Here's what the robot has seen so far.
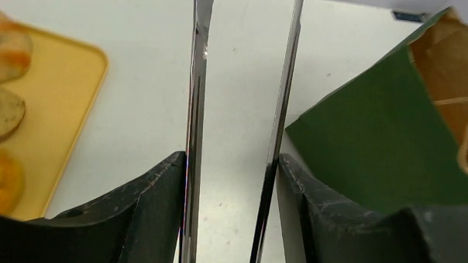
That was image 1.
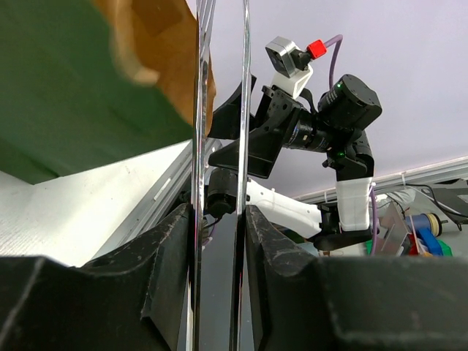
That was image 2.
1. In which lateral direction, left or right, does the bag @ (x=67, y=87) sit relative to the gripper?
Left.
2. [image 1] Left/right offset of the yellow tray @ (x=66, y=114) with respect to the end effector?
Left by 25.0 cm.
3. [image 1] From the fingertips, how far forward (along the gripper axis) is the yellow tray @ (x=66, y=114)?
20.4 cm.
